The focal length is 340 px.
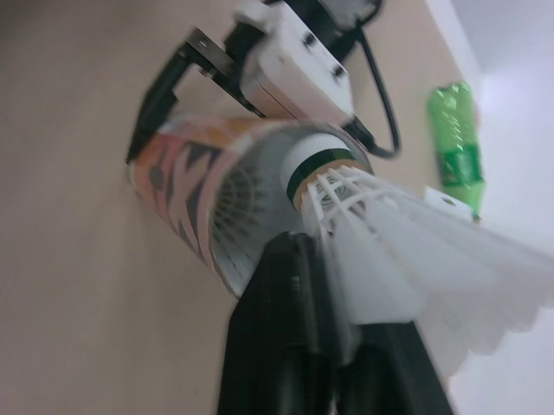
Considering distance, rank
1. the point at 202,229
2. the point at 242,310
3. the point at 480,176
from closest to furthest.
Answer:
1. the point at 242,310
2. the point at 202,229
3. the point at 480,176

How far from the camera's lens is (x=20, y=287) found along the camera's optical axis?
16.4cm

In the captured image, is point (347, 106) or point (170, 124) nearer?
point (347, 106)

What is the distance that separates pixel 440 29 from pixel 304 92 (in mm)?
600

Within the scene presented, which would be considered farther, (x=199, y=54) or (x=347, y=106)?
(x=199, y=54)

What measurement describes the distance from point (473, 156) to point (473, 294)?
0.500m

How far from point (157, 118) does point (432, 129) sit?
0.458m

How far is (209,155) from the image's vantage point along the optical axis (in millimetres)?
118

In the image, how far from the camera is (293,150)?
0.396 ft

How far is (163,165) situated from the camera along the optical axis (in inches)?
5.91

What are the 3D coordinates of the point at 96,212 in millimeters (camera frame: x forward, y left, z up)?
(189, 103, -2)

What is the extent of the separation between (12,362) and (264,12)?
0.202 m

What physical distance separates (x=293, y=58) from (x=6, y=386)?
0.637ft

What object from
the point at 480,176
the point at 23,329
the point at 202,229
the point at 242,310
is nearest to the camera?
the point at 242,310

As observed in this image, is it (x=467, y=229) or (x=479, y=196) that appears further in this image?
(x=479, y=196)

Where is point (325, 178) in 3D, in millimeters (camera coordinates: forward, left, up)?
(100, -14, 9)

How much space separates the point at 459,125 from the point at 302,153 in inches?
18.47

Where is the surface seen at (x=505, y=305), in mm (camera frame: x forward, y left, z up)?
(70, -47, -20)

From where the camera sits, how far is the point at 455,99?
1.604 feet

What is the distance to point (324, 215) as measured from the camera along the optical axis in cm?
8.5

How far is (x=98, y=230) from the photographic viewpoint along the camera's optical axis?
18.9 centimetres

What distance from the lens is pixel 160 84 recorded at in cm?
17.5

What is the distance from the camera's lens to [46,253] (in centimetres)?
17.2
